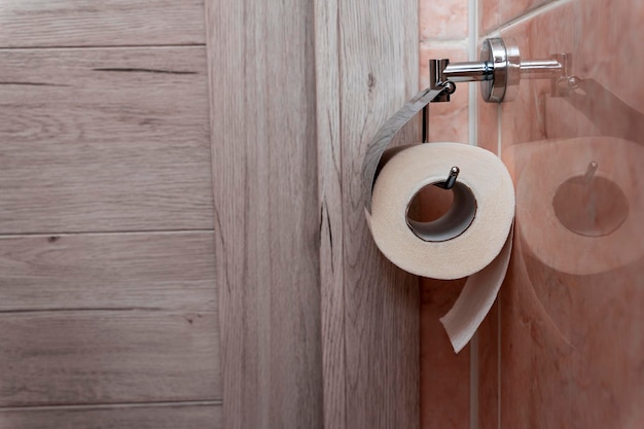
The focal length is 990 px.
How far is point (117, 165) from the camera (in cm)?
80.9
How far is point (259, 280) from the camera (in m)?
0.81
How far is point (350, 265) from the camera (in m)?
0.78
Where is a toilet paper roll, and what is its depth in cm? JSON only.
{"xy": [453, 231], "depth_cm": 66.4}
